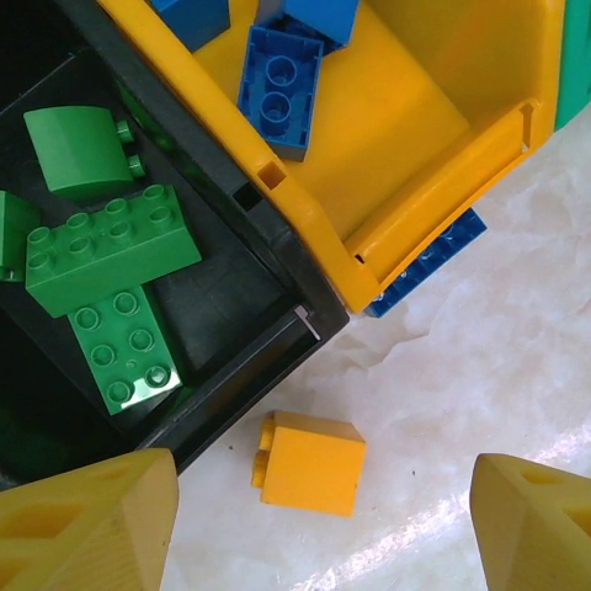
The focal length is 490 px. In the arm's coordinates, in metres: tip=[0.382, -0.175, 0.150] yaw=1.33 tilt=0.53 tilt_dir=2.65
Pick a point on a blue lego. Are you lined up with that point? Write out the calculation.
Blue lego: at (469, 224)
Where the gripper would land: (281, 389)
Offset right in the picture ≈ 0.082 m
Offset up in the picture ≈ 0.075 m
Picture right, in the arm's axes = (cos(yaw), sin(yaw)) = (cos(1.33), sin(1.33)) = (0.238, 0.971)
Picture up, in the arm's axes = (-sin(yaw), cos(yaw)) = (-0.971, 0.238)
Move = offset right · picture right + offset up · picture up = 0.082 · (0.238, 0.971) + 0.075 · (-0.971, 0.238) = (-0.053, 0.097) m
Target = tip + move = (0.382, -0.175) + (-0.053, 0.097) = (0.329, -0.078) m
Length of the move = √((-0.053)² + 0.097²) = 0.111 m
Lined up (within 0.02 m)? 0.111 ≥ 0.02, so no
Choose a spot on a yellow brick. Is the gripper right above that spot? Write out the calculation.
Yellow brick: at (310, 458)
Where the gripper would land: (281, 389)
Offset right in the picture ≈ 0.010 m
Offset up in the picture ≈ -0.024 m
Picture right, in the arm's axes = (cos(yaw), sin(yaw)) = (cos(1.33), sin(1.33)) = (0.238, 0.971)
Picture up, in the arm's axes = (-sin(yaw), cos(yaw)) = (-0.971, 0.238)
Move = offset right · picture right + offset up · picture up = 0.010 · (0.238, 0.971) + (-0.024) · (-0.971, 0.238) = (0.026, 0.004) m
Target = tip + move = (0.382, -0.175) + (0.026, 0.004) = (0.408, -0.171) m
Length of the move = √(0.026² + 0.004²) = 0.026 m
Lined up (within 0.02 m)? 0.026 ≥ 0.02, so no
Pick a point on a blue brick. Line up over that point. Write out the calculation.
Blue brick: at (196, 21)
Where the gripper would land: (281, 389)
Offset right in the picture ≈ -0.039 m
Offset up in the picture ≈ 0.156 m
Picture right, in the arm's axes = (cos(yaw), sin(yaw)) = (cos(1.33), sin(1.33)) = (0.238, 0.971)
Picture up, in the arm's axes = (-sin(yaw), cos(yaw)) = (-0.971, 0.238)
Move = offset right · picture right + offset up · picture up = -0.039 · (0.238, 0.971) + 0.156 · (-0.971, 0.238) = (-0.161, -0.001) m
Target = tip + move = (0.382, -0.175) + (-0.161, -0.001) = (0.221, -0.176) m
Length of the move = √((-0.161)² + (-0.001)²) = 0.161 m
Already lined up (within 0.02 m)? 0.161 ≥ 0.02, so no
